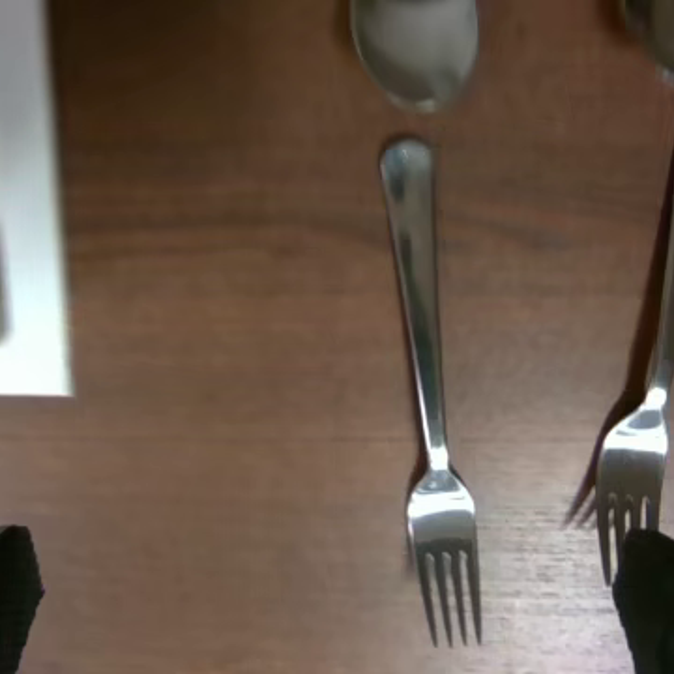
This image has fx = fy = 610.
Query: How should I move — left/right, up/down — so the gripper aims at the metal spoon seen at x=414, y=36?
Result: 3.1 centimeters right and 7.8 centimeters up
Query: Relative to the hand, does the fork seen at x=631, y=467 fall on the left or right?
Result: right
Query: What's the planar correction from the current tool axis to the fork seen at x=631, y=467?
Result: 12.1 centimeters right and 7.4 centimeters down
